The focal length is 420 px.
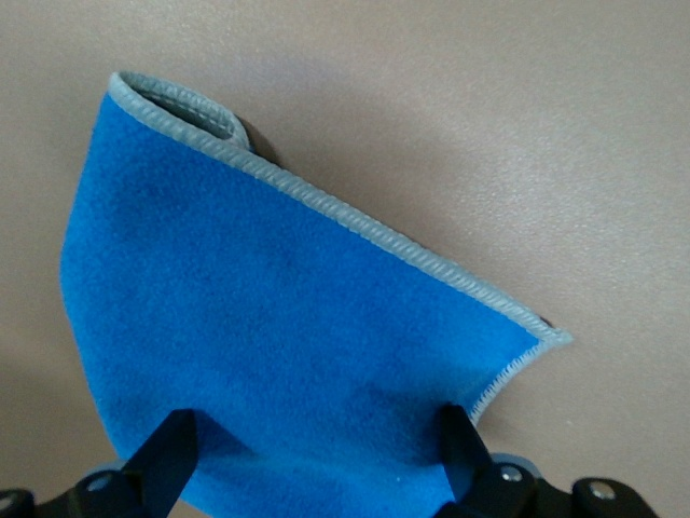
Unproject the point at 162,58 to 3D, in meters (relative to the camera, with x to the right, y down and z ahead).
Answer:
(-0.063, -0.068, 0.140)

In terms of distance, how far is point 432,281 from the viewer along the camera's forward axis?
0.434ft

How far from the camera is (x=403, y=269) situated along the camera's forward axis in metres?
0.132

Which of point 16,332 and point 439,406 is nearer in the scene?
point 439,406

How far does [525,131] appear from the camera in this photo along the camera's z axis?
130 mm

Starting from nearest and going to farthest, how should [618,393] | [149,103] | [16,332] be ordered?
[149,103] < [618,393] < [16,332]

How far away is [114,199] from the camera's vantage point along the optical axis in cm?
12.5

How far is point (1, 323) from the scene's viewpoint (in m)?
0.169

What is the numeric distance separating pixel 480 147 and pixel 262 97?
0.073 metres

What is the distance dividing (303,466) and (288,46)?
141 millimetres

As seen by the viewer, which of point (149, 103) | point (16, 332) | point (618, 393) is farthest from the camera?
point (16, 332)

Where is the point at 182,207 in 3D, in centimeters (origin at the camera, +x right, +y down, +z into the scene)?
(-5.0, -1.6, 12.7)

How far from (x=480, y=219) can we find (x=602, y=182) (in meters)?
0.039

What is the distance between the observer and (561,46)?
124 millimetres

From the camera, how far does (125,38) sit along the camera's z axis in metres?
0.140

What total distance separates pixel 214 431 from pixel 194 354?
0.029 m

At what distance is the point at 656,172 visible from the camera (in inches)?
5.02

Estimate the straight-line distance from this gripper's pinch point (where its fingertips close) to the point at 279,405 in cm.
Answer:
3.0

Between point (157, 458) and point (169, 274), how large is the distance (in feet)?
0.178

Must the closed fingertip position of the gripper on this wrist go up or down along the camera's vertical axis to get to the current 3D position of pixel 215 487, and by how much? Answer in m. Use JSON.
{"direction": "down", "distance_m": 0.022}

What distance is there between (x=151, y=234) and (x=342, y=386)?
78mm

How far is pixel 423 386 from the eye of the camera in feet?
0.454

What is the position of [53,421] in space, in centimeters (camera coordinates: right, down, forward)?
(-12.5, 6.8, 17.5)

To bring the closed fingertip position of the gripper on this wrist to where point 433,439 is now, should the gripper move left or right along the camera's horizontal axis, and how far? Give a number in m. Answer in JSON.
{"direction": "right", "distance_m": 0.040}

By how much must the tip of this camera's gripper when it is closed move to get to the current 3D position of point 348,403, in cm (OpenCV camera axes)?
(1.1, -1.3, -2.6)

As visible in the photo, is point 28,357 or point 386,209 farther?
point 28,357
